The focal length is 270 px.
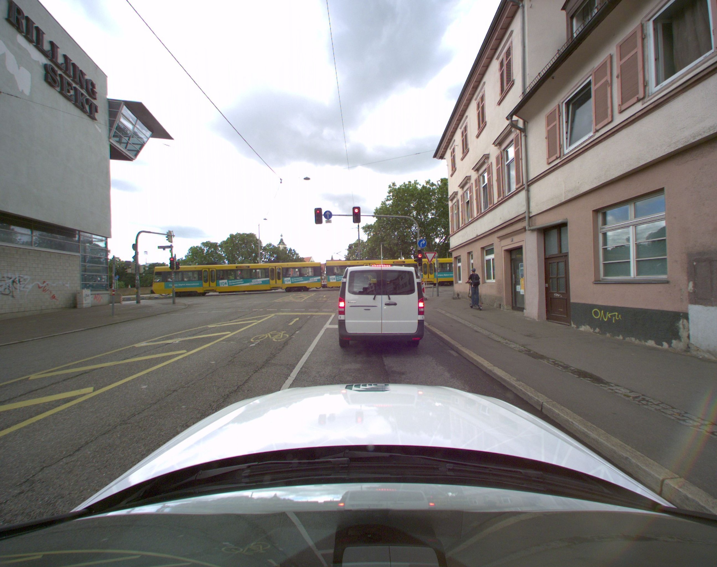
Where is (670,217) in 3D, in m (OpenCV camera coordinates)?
(5.84, -1.21, 5.11)

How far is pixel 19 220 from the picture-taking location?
13405 millimetres

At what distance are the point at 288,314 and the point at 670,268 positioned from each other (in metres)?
11.3

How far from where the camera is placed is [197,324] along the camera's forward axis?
9.68 meters

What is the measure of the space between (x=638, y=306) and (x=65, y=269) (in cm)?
2555

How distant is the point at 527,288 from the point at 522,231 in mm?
2065

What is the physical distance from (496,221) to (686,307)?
7.71 metres

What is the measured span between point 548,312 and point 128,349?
11.9m

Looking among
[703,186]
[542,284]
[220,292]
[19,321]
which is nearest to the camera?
[703,186]

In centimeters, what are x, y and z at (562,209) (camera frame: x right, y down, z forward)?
(582, -210, 785)

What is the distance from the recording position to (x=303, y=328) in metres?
8.56

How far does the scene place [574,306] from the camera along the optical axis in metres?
7.47

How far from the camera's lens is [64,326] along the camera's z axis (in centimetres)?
1063

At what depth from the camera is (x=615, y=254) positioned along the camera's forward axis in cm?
649

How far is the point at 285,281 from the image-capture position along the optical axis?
103 ft

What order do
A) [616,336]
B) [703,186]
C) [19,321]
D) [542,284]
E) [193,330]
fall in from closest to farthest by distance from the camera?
[703,186], [616,336], [193,330], [542,284], [19,321]

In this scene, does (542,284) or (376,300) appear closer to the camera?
(376,300)

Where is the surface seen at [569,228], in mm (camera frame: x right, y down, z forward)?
(5824, -1484, 7601)

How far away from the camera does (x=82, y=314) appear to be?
533 inches

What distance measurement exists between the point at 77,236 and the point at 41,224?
2.25 meters

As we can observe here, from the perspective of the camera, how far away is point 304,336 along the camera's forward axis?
741cm

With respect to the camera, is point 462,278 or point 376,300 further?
point 462,278

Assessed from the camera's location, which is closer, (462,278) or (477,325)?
(477,325)
